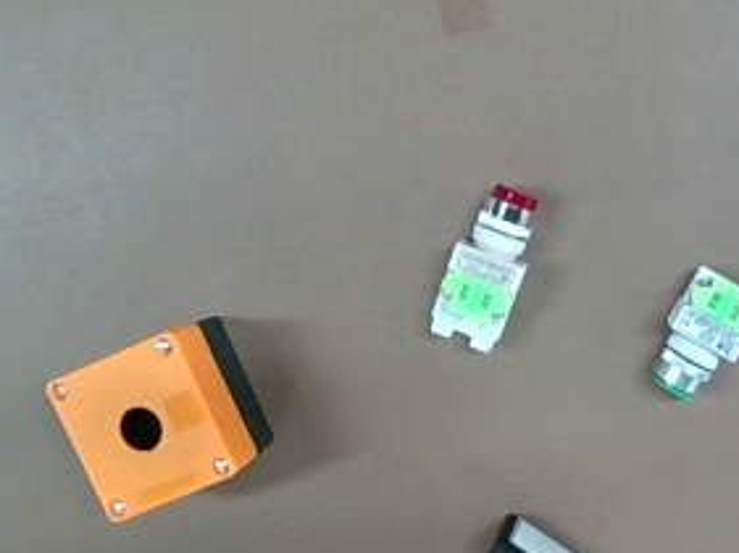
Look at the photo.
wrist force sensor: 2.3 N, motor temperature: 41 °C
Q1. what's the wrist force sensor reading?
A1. the wrist force sensor reads 2.3 N.

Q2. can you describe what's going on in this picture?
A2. a few electrical parts are spread out on a plain brownish surface. there's an orange and black box with a hole in it at the lower left, a push-button switch with a red end near the middle, and another with a green end at the right edge. part of a black and light grey object pokes in at the bottom.

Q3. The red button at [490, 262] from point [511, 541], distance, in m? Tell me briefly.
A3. ~0.146 meters

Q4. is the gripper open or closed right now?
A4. can't tell, no gripper in view

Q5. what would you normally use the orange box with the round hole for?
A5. housing a push button or switch

